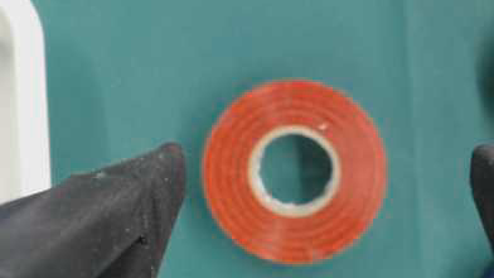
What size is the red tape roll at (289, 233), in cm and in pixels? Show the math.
True span: about 7.4 cm
Edge pixels: (229, 107), (358, 236)
Span in pixels = sqrt((358 - 229)^2 + (236 - 107)^2) = 182 px
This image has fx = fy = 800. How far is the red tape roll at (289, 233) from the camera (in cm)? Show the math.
Distance from the camera = focal length * true span / span in pixels = 800 * 7.4 / 182 = 32.5 cm
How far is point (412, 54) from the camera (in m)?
0.346
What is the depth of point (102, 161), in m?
0.344
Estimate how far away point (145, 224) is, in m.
0.143
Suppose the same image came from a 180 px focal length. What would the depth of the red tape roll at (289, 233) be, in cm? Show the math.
Distance from the camera = focal length * true span / span in pixels = 180 * 7.4 / 182 = 7.3 cm
